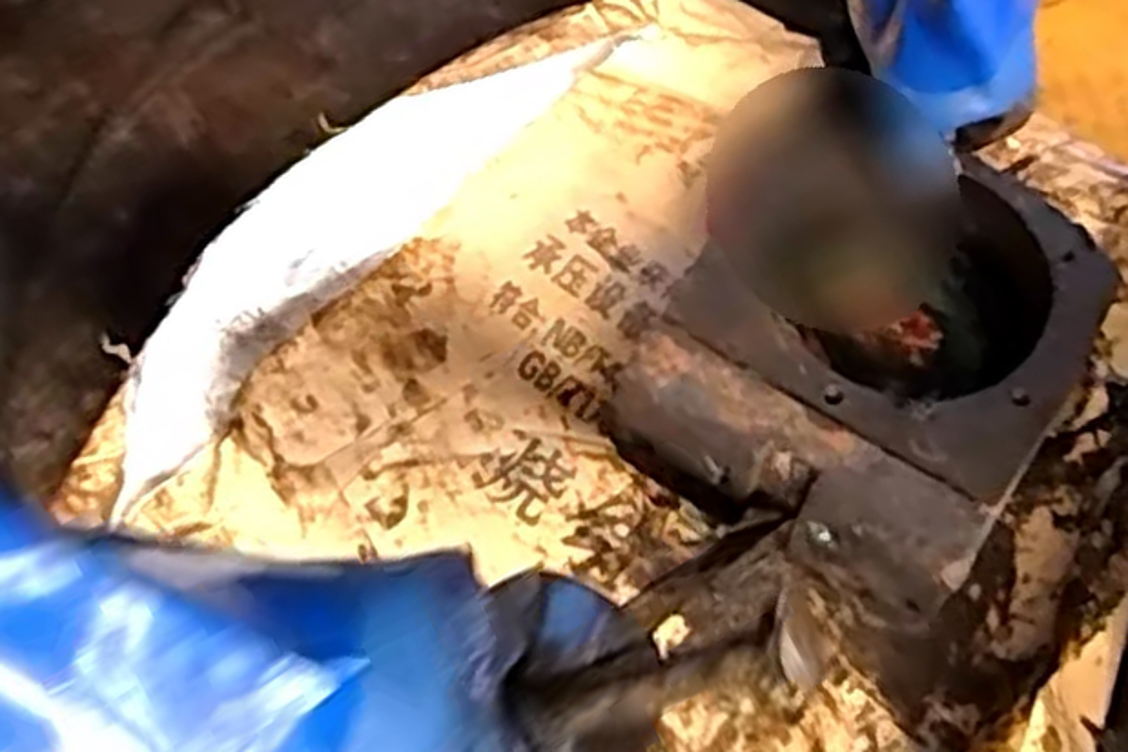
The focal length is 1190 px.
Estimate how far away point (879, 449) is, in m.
0.462
